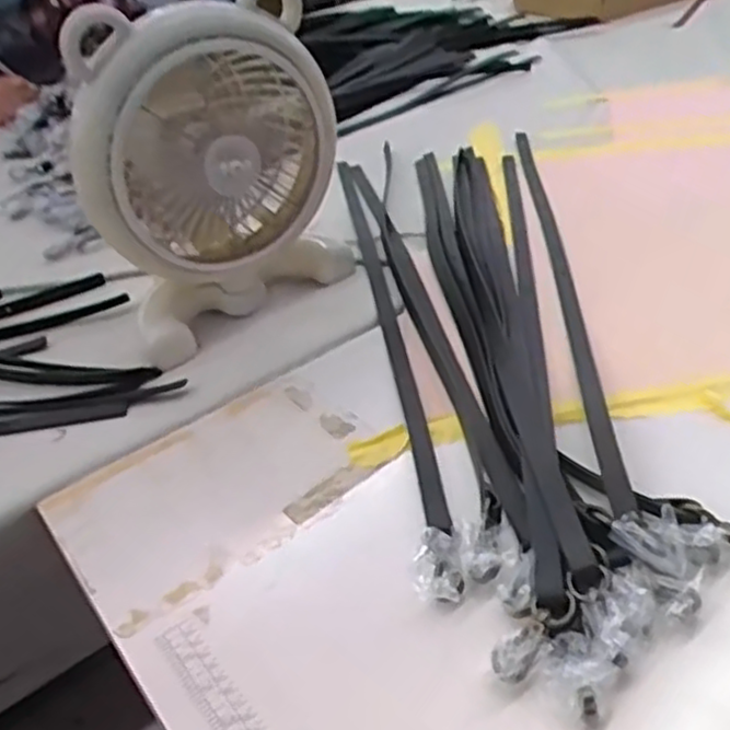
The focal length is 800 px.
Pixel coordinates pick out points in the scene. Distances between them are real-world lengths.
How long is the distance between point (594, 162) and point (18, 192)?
631 mm

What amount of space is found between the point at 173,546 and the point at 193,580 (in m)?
0.035

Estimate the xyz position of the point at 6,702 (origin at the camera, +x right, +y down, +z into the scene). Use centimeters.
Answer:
(-27.3, 25.7, 61.3)

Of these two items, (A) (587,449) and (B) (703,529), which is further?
(A) (587,449)

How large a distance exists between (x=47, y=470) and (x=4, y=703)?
0.186m

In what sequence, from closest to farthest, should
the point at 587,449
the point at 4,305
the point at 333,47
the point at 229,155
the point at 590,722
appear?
1. the point at 590,722
2. the point at 587,449
3. the point at 229,155
4. the point at 4,305
5. the point at 333,47

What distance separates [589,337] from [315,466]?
24.7cm

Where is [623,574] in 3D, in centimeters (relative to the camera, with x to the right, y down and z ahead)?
(13.8, 11.2, 41.8)

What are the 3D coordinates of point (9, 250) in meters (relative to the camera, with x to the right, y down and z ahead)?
(-0.408, -0.132, 0.939)

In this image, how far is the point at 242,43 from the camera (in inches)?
25.02

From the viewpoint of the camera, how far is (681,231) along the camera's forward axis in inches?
31.06

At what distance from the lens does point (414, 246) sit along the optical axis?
2.641 feet

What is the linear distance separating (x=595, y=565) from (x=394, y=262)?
43.1 centimetres

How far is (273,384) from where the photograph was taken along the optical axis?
24.26 inches

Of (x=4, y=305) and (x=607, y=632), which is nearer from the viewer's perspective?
(x=607, y=632)

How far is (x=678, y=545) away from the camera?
0.426 metres

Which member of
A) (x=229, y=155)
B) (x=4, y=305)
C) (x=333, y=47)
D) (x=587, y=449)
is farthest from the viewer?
(x=333, y=47)

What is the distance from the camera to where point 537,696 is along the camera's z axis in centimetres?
38.3

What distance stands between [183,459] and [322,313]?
0.185 meters

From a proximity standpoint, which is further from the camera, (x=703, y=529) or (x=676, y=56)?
(x=676, y=56)

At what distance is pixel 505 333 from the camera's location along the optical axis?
0.650 meters

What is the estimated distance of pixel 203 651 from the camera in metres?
0.439

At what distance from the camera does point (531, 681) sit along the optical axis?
0.388m
